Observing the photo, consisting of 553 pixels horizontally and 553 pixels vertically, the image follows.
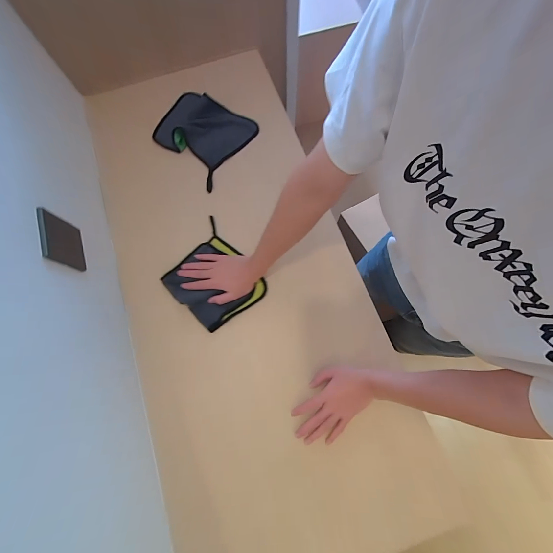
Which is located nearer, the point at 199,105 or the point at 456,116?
the point at 456,116

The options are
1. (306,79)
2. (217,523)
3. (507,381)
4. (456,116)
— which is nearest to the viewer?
(456,116)

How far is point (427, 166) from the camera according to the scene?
25.3 cm

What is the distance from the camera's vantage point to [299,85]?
1261 mm

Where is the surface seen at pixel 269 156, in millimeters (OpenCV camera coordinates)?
(-17, -306, 694)

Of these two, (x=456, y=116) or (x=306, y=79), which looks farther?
(x=306, y=79)

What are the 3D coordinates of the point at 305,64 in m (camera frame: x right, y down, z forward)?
(0.126, -0.914, 1.176)

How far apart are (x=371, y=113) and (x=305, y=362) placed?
1.919 feet

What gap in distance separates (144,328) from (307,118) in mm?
1368

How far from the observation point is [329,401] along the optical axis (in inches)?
19.23

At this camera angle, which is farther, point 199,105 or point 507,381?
point 199,105

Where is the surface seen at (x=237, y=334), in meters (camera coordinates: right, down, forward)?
(-0.101, 0.148, 0.700)

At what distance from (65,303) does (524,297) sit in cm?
77.6

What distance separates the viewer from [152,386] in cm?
61.4

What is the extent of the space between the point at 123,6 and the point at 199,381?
2.828ft

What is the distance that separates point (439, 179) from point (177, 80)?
0.81 metres

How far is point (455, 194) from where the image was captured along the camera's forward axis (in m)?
0.23

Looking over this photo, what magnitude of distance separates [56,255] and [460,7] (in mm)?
524

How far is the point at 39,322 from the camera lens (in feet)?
1.92

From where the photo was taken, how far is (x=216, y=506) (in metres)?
0.50

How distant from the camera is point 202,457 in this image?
1.830ft

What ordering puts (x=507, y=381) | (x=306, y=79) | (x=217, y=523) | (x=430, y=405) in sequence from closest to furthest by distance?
(x=507, y=381) → (x=430, y=405) → (x=217, y=523) → (x=306, y=79)

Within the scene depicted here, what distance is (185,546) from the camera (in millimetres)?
441
